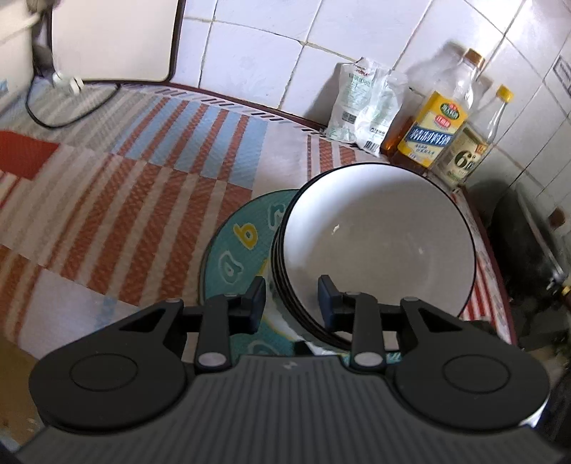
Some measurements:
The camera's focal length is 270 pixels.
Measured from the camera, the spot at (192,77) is thirty-seven centimetres away.
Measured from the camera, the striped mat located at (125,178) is twenty-six centimetres away.
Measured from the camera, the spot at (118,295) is nineteen centimetres away.
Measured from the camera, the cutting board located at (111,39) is twenty-six centimetres away.
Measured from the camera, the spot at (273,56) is thirty-five centimetres away.
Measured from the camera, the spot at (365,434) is four centimetres away.
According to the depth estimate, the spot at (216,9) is twenty-eight centimetres from the camera.
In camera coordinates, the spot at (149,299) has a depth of twenty centimetres.
